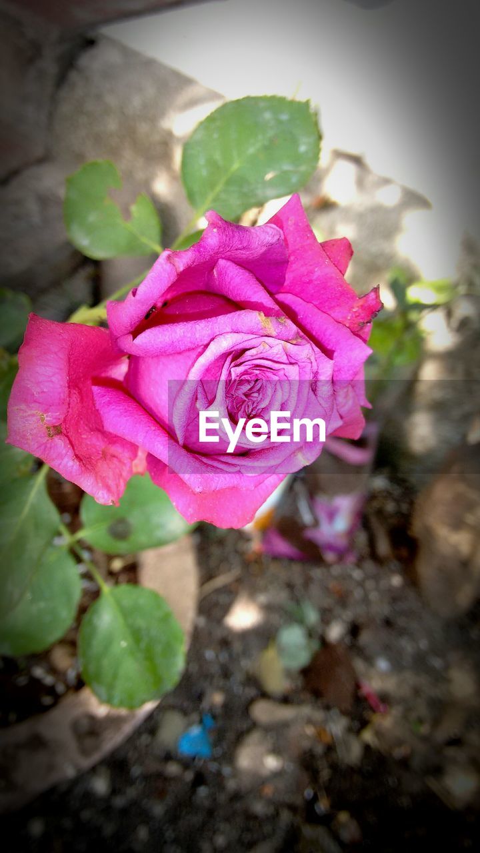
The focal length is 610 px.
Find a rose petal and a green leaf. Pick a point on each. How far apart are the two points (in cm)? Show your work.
Rose petal: pixel (69, 406), depth ≈ 14.1 cm
Green leaf: pixel (251, 154), depth ≈ 20.3 cm
Offset across the image ≈ 9.6 cm
Depth offset = 20.3 - 14.1 = 6.2 cm
Total distance = √(offset across the image² + depth offset²) = √(9.6² + 6.2²) = 11.4 cm
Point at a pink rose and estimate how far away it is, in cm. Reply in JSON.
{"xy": [203, 362], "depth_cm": 13.5}
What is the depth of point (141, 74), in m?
0.301
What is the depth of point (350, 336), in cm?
15.0
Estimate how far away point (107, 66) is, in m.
0.302
